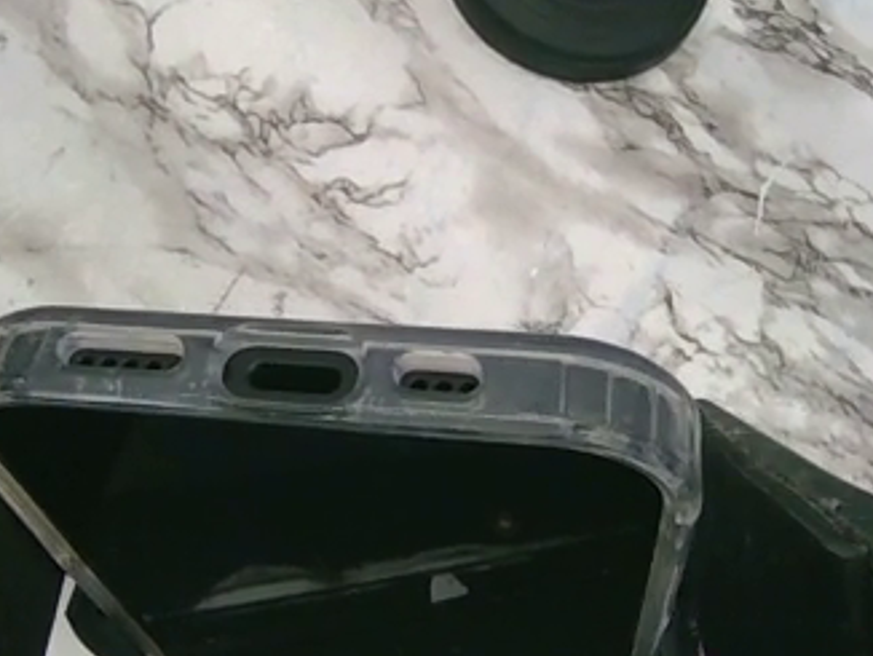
Q1. What's the distance between the gripper's fingertips and the cased phone seen at column 322, row 579, in m?
A1. 0.027 m

